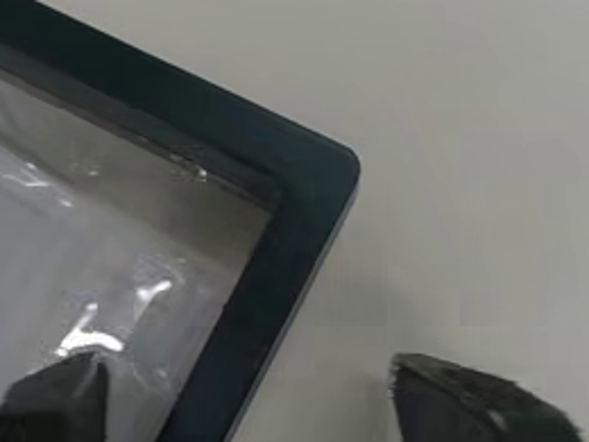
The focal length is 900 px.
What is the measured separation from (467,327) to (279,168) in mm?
33

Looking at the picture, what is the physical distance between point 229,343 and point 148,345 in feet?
0.046

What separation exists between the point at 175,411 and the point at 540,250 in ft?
0.169

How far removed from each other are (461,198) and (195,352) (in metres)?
0.040

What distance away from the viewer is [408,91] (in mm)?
123

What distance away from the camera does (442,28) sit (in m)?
0.125

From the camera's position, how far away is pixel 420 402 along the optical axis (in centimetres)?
9.4

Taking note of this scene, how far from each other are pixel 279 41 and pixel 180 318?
4.1 centimetres

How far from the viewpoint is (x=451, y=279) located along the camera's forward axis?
0.117 metres

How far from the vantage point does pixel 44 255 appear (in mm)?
109

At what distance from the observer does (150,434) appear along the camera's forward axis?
0.348ft

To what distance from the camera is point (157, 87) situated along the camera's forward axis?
0.103m

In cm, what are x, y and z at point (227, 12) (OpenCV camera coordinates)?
(-0.9, -2.9, 12.5)

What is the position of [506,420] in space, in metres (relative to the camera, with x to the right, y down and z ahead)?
(0.018, 0.017, 0.077)

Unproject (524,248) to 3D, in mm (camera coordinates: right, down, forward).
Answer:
(29, 4, 118)

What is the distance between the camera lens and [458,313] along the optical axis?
11.6cm

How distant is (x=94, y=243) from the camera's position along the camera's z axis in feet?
0.360
